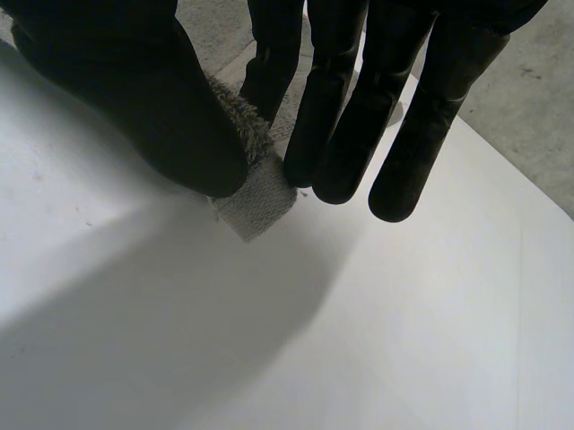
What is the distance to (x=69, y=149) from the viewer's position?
156 mm

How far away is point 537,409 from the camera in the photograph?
0.22 metres

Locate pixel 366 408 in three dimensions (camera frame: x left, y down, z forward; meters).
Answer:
(-0.036, 0.086, 0.153)

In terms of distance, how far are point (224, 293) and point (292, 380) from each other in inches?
1.79

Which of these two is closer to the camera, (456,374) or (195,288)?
(195,288)

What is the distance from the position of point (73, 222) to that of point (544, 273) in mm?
415

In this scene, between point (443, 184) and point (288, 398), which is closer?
point (288, 398)

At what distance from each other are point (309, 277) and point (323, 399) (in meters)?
0.06

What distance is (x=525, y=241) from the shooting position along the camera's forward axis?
0.38 metres

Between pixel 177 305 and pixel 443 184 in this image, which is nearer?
pixel 177 305

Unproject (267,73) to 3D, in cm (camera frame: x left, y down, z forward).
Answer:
(0.7, -5.7, 14.6)

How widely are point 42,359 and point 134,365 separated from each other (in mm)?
27

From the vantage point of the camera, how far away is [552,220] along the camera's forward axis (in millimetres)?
492

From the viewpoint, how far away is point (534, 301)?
0.997 ft

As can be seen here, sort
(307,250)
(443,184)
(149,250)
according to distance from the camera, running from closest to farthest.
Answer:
(149,250), (307,250), (443,184)

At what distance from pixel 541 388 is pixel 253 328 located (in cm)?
21.2

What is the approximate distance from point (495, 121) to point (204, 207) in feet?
1.85

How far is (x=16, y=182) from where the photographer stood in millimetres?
135

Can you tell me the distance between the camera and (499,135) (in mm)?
572

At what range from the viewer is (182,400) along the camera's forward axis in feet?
0.39

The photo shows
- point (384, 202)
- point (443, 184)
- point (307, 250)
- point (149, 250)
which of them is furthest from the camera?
point (443, 184)

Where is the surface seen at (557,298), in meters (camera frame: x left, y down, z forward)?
(-0.262, 0.083, 0.335)

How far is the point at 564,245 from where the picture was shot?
449 millimetres
